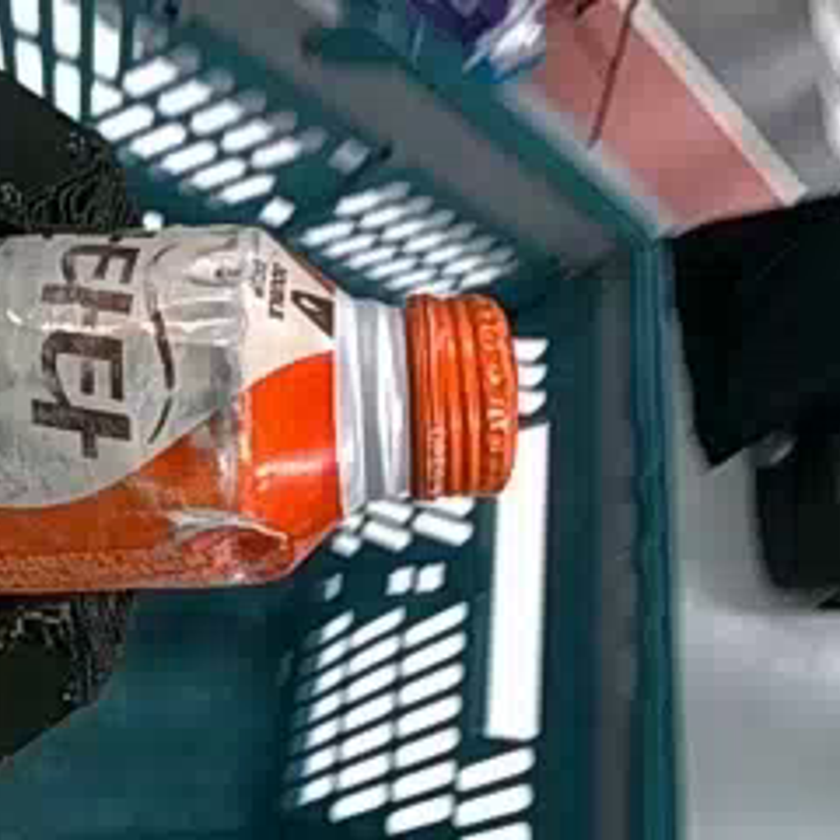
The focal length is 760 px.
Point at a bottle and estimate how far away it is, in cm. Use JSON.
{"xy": [103, 411], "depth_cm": 12.1}
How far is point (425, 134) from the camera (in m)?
0.28
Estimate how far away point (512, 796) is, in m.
0.31
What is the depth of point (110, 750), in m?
0.40
